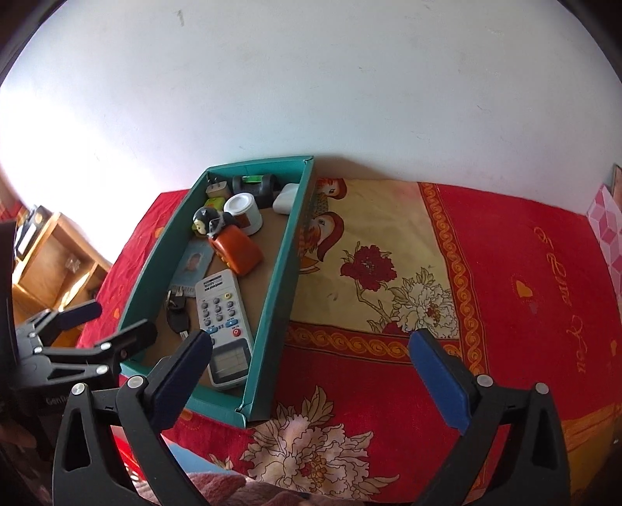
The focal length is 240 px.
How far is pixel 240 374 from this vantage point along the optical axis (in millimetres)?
207

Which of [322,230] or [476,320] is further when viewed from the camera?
[322,230]

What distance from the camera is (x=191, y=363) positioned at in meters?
0.09

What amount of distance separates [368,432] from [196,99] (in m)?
0.47

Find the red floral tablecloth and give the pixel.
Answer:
[525, 311]

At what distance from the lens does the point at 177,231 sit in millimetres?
309

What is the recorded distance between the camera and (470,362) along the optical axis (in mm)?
186

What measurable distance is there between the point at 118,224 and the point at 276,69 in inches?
27.31

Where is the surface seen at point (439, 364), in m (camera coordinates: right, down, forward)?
(0.050, 0.040, 0.078)

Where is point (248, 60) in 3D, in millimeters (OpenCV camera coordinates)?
(-82, -262, 223)

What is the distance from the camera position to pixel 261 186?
323 millimetres

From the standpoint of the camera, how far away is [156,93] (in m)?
0.26

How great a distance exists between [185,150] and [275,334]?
36.3cm

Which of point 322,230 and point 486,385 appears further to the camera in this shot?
point 322,230

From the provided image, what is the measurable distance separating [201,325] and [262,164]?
240 millimetres

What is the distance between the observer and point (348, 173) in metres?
0.36

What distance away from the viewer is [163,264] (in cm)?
28.3

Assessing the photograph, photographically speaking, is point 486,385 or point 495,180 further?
point 495,180
